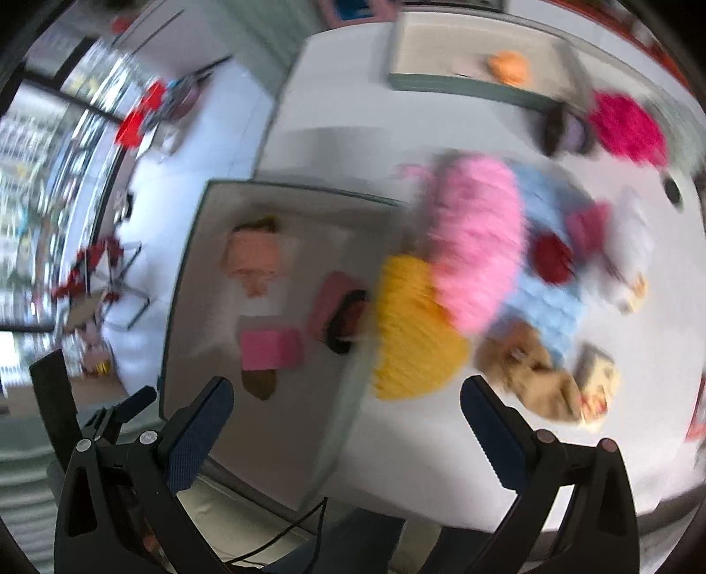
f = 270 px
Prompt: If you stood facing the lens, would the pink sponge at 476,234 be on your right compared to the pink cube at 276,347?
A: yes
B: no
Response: B

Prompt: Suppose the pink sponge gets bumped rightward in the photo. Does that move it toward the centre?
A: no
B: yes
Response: A

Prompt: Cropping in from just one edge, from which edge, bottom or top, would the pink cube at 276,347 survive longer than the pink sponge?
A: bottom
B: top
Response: B

